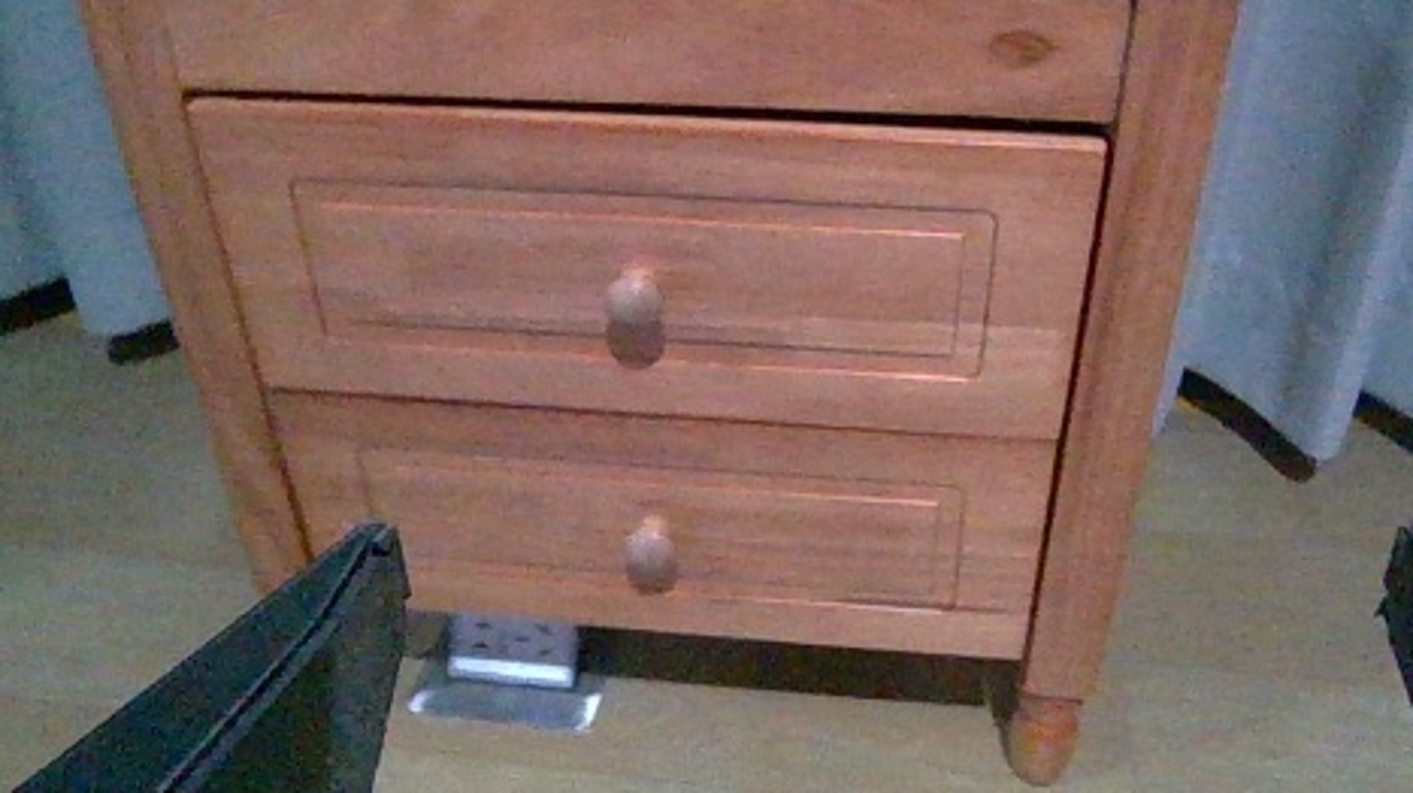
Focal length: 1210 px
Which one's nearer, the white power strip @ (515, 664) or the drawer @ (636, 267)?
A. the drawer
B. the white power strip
A.

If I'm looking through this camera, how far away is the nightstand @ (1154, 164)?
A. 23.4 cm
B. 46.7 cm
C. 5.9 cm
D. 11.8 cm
B.

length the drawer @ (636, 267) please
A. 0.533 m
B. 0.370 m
B.

